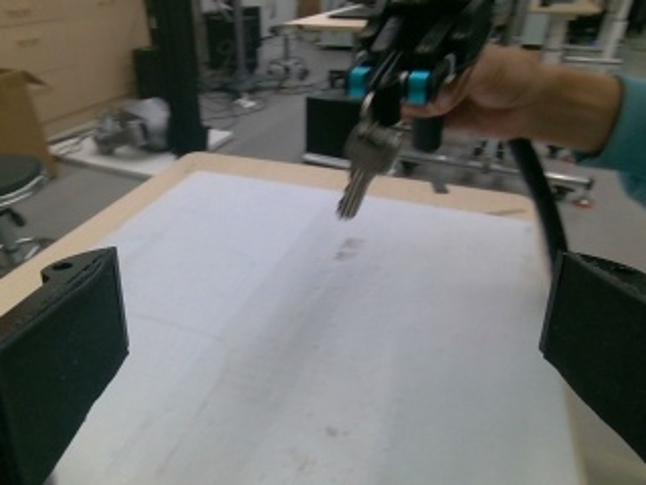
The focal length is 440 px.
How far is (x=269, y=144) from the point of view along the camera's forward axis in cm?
262.4

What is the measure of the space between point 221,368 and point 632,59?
4.626 m

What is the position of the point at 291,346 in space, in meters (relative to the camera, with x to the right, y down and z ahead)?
(-0.029, 0.093, 0.392)

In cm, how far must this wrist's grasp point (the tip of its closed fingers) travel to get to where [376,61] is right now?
16.4

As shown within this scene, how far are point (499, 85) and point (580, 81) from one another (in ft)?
0.221

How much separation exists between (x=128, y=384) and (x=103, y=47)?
319.6cm

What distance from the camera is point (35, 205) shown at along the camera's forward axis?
196.1cm

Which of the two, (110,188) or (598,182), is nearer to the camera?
(110,188)

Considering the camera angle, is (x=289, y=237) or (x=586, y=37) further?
(x=586, y=37)

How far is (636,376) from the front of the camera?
74mm

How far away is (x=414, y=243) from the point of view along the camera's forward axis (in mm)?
542

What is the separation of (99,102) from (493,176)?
2585 mm

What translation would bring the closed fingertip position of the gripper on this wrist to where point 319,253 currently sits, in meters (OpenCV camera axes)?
(-0.005, 0.005, 0.402)

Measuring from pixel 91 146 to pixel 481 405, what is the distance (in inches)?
106.22

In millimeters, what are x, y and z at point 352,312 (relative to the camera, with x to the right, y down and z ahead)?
(27, 68, 433)

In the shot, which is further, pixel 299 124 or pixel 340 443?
pixel 299 124

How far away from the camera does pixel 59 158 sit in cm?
237.4

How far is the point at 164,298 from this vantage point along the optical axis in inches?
17.23

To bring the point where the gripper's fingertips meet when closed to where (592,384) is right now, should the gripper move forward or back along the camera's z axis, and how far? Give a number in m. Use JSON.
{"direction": "back", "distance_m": 0.029}

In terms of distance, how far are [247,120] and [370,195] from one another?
254.0 centimetres

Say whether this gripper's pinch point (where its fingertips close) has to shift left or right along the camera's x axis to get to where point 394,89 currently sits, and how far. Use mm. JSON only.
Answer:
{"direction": "right", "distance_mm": 34}

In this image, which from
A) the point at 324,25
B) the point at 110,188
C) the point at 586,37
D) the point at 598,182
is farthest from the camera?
the point at 586,37

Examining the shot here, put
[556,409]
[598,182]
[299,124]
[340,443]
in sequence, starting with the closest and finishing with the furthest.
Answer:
[340,443] → [556,409] → [598,182] → [299,124]

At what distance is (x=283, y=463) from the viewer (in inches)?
11.80

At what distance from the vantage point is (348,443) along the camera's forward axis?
31.5 centimetres

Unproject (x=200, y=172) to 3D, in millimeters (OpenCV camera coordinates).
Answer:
(-199, -113, 698)

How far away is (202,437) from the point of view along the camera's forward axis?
312 mm
